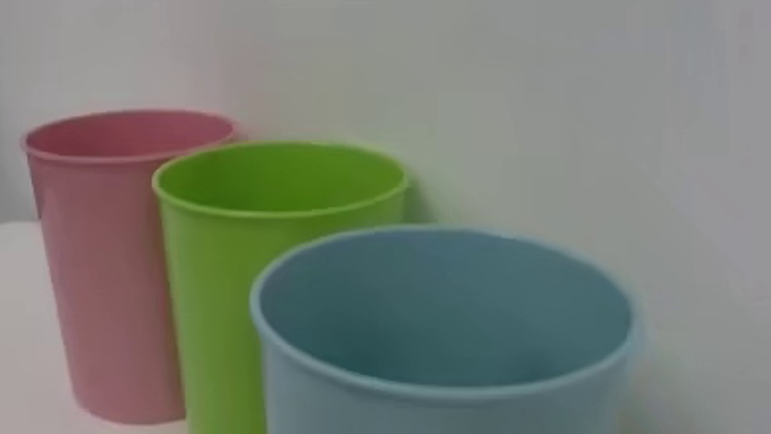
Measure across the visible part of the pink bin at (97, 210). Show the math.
True span ≈ 26.5 cm
Edges: (129, 111), (129, 423)
Span in the image = 423 - 111 = 312 px
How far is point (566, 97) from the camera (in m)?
0.43
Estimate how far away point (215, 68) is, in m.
0.65
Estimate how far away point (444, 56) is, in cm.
48.0
